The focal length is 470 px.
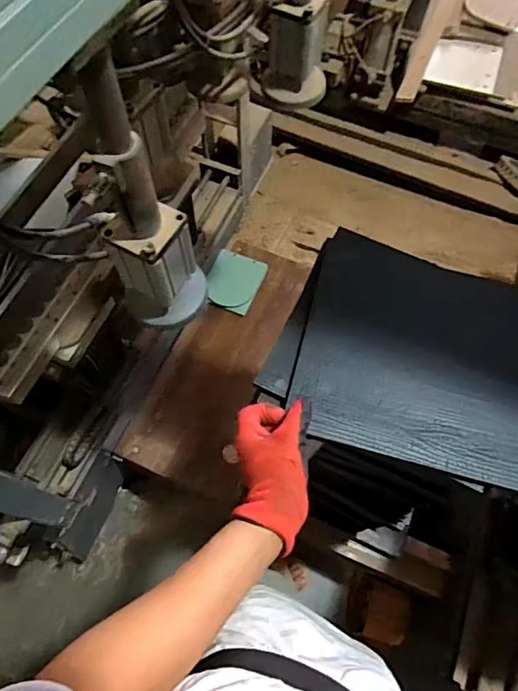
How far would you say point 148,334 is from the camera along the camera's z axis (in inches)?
44.66

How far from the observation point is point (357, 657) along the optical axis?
18.99 inches

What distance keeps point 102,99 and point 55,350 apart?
557mm

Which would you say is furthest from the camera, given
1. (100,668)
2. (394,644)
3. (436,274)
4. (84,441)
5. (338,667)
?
(394,644)

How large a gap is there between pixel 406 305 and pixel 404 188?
1495 millimetres

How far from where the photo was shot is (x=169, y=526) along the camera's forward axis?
141.6cm

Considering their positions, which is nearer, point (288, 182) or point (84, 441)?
point (84, 441)

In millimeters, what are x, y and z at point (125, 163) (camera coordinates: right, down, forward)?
(-107, -146, 378)

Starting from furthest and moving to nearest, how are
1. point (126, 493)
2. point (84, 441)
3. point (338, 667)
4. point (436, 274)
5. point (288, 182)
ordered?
point (288, 182) > point (126, 493) > point (84, 441) > point (436, 274) > point (338, 667)

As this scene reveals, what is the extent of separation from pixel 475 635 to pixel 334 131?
1.796 metres

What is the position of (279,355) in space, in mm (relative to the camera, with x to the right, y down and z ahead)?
(26, 12, 586)

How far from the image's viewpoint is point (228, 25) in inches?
24.84

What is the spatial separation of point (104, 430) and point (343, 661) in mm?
784

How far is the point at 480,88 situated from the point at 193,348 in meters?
1.433

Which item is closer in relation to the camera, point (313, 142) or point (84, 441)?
point (84, 441)

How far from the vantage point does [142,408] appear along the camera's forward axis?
1193 mm

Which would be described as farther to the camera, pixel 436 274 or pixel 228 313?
pixel 228 313

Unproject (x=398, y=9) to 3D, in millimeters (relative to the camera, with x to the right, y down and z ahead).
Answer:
(446, -1078, 1515)

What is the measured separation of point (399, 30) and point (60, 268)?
1422 mm

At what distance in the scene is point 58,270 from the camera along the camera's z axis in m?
0.762

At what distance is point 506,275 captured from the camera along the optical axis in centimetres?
161.0

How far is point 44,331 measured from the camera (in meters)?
0.777

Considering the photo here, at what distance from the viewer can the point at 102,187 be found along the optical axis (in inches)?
14.73
